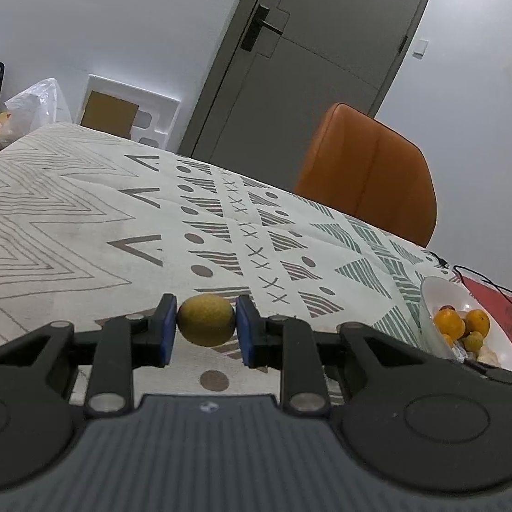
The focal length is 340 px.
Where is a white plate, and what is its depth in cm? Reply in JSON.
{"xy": [440, 292], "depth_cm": 35.3}
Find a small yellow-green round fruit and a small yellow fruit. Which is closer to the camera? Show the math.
Small yellow-green round fruit: at (207, 324), depth: about 12.6 cm
Small yellow fruit: at (473, 342), depth: about 30.1 cm
Depths: 12.6 < 30.1
Closer: small yellow-green round fruit
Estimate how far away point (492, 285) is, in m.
0.616
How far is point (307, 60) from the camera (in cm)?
148.0
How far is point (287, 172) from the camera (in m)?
1.762
